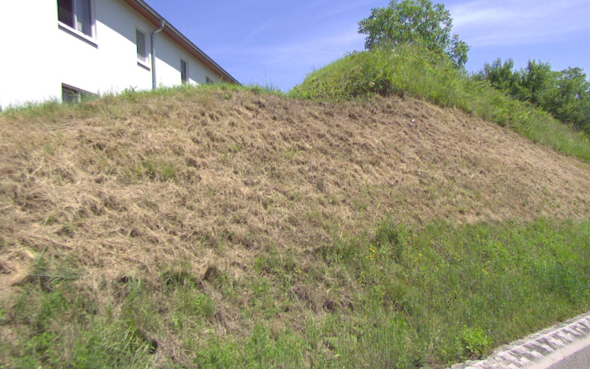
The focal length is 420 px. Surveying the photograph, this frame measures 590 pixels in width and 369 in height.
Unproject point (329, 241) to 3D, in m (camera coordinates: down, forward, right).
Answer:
(0.61, 4.63, 0.38)

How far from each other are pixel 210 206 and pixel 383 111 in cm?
578

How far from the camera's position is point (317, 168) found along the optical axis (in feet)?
19.9

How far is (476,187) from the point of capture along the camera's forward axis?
318 inches

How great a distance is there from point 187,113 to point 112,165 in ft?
5.77

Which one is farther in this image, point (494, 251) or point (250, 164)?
point (494, 251)

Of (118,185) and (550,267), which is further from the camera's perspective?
(550,267)

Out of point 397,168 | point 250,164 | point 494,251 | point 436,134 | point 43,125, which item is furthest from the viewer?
point 436,134

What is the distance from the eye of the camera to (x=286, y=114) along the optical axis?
7022 millimetres

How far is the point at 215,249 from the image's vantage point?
3.97m

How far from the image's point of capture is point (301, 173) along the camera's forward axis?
578 centimetres

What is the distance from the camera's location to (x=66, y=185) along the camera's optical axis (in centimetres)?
381

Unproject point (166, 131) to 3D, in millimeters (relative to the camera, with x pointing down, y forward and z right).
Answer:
(-636, 5256, -1598)

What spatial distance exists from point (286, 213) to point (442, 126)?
6.52 m

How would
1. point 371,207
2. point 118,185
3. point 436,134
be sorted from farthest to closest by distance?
point 436,134 → point 371,207 → point 118,185

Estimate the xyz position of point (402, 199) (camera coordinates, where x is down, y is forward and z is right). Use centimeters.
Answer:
(22, 626, 157)

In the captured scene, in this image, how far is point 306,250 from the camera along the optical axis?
4.33 meters

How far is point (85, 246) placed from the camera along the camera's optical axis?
3.33 metres

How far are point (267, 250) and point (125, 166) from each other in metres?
1.68

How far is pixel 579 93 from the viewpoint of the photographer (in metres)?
47.4

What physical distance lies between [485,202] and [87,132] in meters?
6.53

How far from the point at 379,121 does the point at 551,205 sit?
4570 mm

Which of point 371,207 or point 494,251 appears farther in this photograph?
point 494,251
